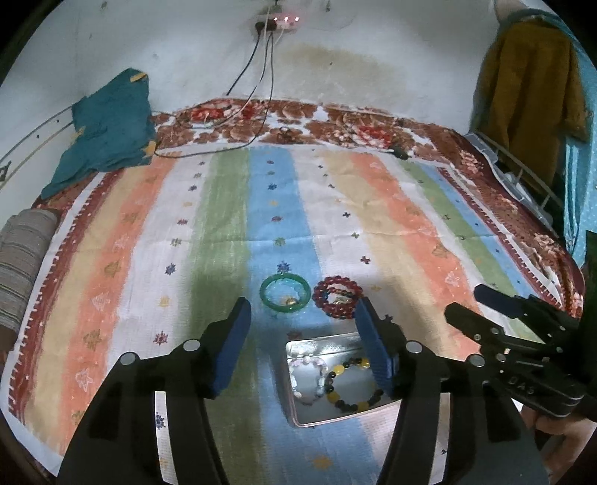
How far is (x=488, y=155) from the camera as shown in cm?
84.9

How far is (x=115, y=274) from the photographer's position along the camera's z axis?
0.960 feet

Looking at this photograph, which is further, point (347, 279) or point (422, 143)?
point (422, 143)

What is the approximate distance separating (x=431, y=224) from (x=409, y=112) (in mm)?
773

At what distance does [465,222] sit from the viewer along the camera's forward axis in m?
0.548

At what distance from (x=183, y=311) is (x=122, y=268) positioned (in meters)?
0.154

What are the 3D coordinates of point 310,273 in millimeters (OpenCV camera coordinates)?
(13, 43, 359)

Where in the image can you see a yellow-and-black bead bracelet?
(353,384)

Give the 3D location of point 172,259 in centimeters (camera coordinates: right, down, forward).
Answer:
(-21.5, 2.1, 33.6)

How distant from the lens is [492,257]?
1.490 feet

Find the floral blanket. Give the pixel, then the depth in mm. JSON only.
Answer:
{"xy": [336, 127], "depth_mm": 798}

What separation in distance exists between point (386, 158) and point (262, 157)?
426mm

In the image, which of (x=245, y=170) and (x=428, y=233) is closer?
(x=428, y=233)

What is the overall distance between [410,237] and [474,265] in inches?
7.26

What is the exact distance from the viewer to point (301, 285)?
1.127 feet

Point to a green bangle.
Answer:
[286,293]

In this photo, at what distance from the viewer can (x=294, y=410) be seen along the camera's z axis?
0.167 m

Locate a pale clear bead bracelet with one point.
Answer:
(310, 381)

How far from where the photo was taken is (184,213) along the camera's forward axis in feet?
1.363

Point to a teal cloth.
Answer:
(108, 127)

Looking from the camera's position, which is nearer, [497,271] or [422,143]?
[497,271]

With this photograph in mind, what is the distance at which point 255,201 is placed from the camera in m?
0.467

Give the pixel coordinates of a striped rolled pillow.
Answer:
(22,254)
